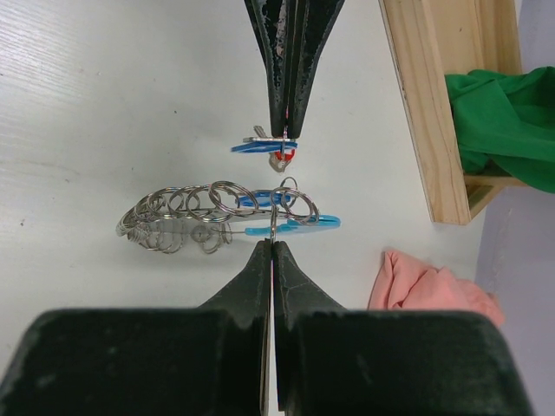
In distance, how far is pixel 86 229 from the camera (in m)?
0.249

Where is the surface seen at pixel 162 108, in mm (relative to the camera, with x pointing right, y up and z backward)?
(-93, 81, -273)

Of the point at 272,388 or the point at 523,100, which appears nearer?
the point at 272,388

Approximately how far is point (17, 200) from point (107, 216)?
0.056 m

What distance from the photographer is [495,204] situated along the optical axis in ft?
1.966

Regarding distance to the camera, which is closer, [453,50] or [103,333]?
[103,333]

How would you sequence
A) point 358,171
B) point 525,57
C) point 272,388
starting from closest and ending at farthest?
point 272,388
point 358,171
point 525,57

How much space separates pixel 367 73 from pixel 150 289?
33.6cm

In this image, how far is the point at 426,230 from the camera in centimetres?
49.6

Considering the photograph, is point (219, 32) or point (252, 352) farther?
point (219, 32)

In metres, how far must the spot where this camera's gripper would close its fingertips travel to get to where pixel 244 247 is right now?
0.179

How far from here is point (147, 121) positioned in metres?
0.267

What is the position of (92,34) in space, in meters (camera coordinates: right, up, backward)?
(-0.133, 0.126, -0.242)

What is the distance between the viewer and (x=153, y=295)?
0.920 ft

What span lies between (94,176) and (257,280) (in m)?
0.204

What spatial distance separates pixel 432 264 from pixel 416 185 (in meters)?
0.129

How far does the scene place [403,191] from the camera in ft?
1.505

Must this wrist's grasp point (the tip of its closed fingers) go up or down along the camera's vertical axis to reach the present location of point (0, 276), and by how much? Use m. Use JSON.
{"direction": "down", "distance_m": 0.028}

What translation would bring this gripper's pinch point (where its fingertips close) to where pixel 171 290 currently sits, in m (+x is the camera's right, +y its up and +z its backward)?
(-0.089, -0.053, -0.139)

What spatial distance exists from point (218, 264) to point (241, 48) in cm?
19.9

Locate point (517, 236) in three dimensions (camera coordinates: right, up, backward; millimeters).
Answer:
(411, -46, -574)

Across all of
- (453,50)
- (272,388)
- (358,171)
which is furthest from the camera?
(453,50)

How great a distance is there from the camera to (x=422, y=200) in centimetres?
48.5

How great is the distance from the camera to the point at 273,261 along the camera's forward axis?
4.71 inches

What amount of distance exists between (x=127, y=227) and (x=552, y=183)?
0.432 metres

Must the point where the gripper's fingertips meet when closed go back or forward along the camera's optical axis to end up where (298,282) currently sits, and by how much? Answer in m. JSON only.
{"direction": "back", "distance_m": 0.052}

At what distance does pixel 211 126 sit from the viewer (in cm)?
29.7
